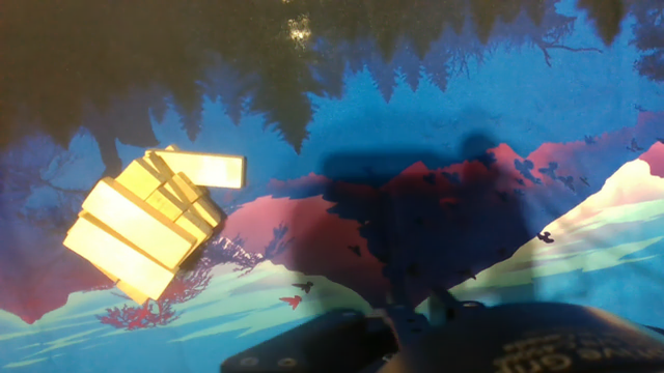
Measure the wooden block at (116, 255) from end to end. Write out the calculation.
Actual span ≈ 7.5 cm
Edges: (72, 226), (164, 287)
Span in the image = sqrt((164 - 72)^2 + (287 - 226)^2) = 110 px
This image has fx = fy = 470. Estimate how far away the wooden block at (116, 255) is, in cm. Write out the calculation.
Distance = focal length * actual span / span in the image = 470 * 7.5 / 110 = 32.0 cm
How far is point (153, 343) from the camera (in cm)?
44.4
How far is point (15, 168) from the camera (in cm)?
40.1
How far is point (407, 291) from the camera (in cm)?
44.4
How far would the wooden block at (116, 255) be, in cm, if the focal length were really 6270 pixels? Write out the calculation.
Distance = focal length * actual span / span in the image = 6270 * 7.5 / 110 = 427.5 cm
